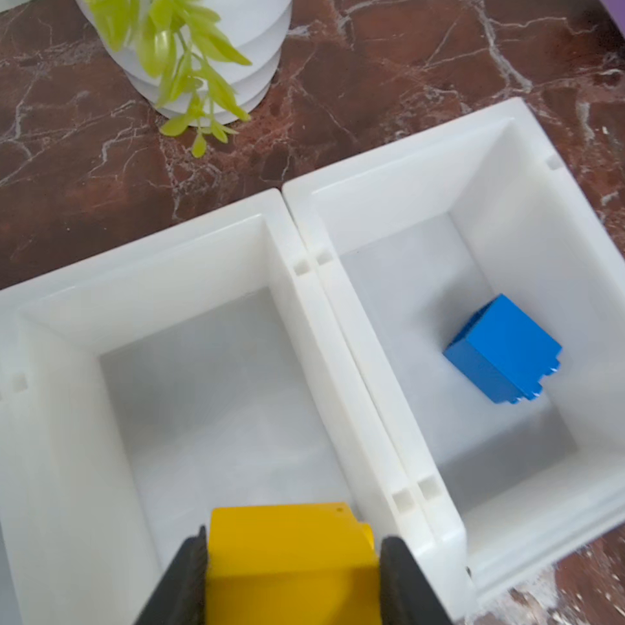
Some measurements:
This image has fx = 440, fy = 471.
Question: What horizontal direction, left or right, takes the single blue lego at (x=504, y=352) to the yellow lego at (x=290, y=601) in this picture?
Answer: left

Question: Moving forward 5 cm, would the gripper's fingertips stop short of the single blue lego at (x=504, y=352)? Write 1 for yes and 0 for no.
Answer: 1

Question: The single blue lego at (x=504, y=352) is the goal: which vertical direction on screen gets the yellow lego at (x=290, y=601) there?
Answer: up

Question: Toward the yellow lego at (x=290, y=601): does the single blue lego at (x=504, y=352) go closer to the camera or farther from the camera?
Answer: closer

